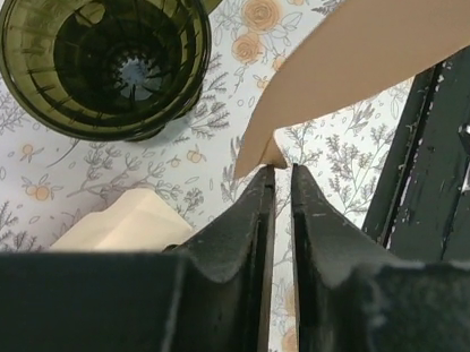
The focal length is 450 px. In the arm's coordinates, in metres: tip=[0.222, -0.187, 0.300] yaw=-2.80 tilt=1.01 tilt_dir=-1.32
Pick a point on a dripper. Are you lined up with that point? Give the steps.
Dripper: pixel (105, 54)
Going straight down, the gripper lands at: (243, 179)
Gap right in the image ≈ -0.097 m
Gap up in the image ≈ 0.080 m
Image right, in the arm's axes = (cos(yaw), sin(yaw)) = (cos(-2.80), sin(-2.80)) = (-0.942, -0.335)
Image up, in the arm's axes = (-sin(yaw), cos(yaw)) = (0.335, -0.942)
Move = gap right × image right + gap up × image up = -0.097 × (-0.942, -0.335) + 0.080 × (0.335, -0.942) = (0.118, -0.043) m
Goal = tip + move = (0.222, -0.187) + (0.118, -0.043) = (0.340, -0.230) m
Distance to move = √(0.118² + (-0.043)²) = 0.126 m
Lined up (within 0.02 m)? 0.126 ≥ 0.02, so no
